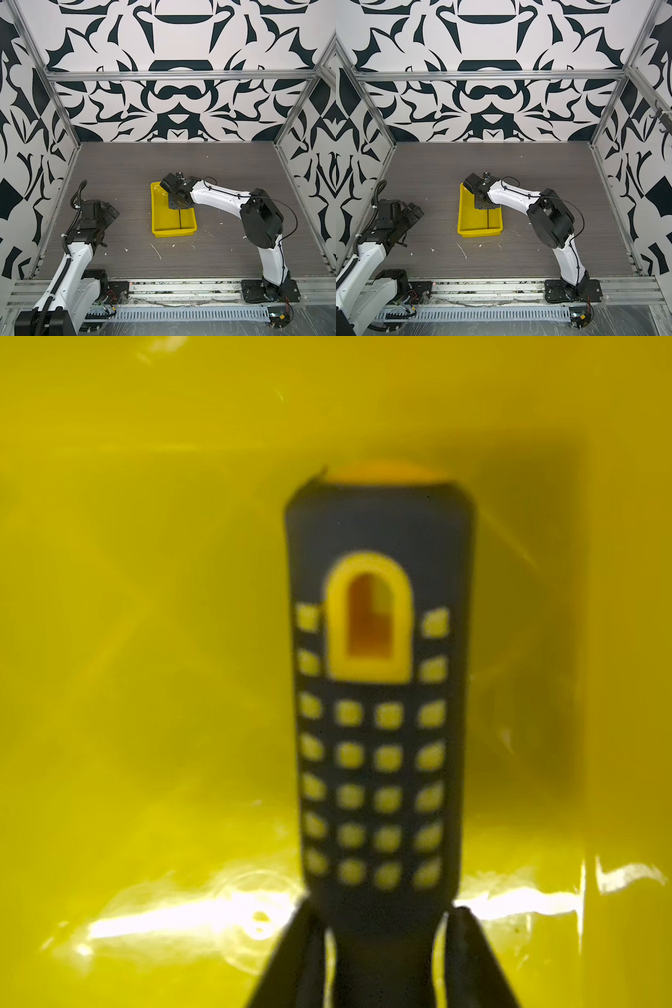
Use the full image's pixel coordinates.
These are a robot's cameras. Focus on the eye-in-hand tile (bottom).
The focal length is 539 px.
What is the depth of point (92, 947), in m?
0.131
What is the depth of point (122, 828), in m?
0.127
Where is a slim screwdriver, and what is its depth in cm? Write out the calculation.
Location: (376, 739)
Edges: (297, 781), (464, 786)
Size in the image = sqrt((464 - 297)^2 + (786 - 781)^2) = 167 px
Physical size ≈ 2.3 cm
Depth = focal length * physical size / size in the image = 539 * 2.3 / 167 = 7.4 cm
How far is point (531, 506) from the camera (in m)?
0.116
